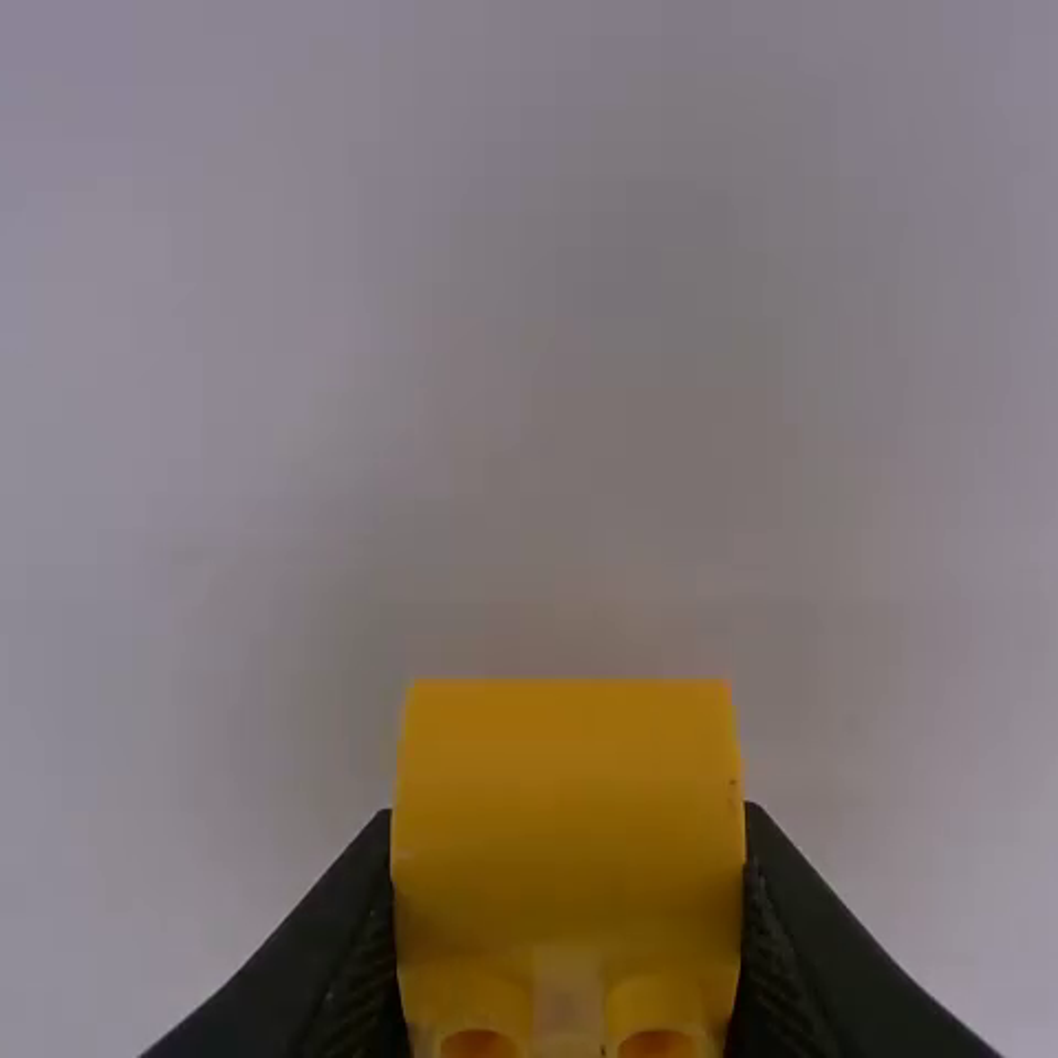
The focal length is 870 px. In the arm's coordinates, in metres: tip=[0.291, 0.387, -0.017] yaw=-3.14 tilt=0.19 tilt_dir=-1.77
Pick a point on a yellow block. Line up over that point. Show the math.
Yellow block: pixel (565, 803)
Where the gripper would land: (564, 856)
Error right in the picture ≈ -0.001 m
Error up in the picture ≈ 0.014 m
Picture right, in the arm's axes = (cos(yaw), sin(yaw)) = (cos(-3.14), sin(-3.14)) = (-1.000, -0.002)
Picture up, in the arm's axes = (-sin(yaw), cos(yaw)) = (0.002, -1.000)
Move = error right × picture right + error up × picture up = -0.001 × (-1.000, -0.002) + 0.014 × (0.002, -1.000) = (0.001, -0.014) m
Target = tip + move = (0.291, 0.387) + (0.001, -0.014) = (0.292, 0.373) m
Length of the move = √(0.001² + (-0.014)²) = 0.014 m
Lined up already (within 0.02 m)? 0.014 < 0.02, so yes
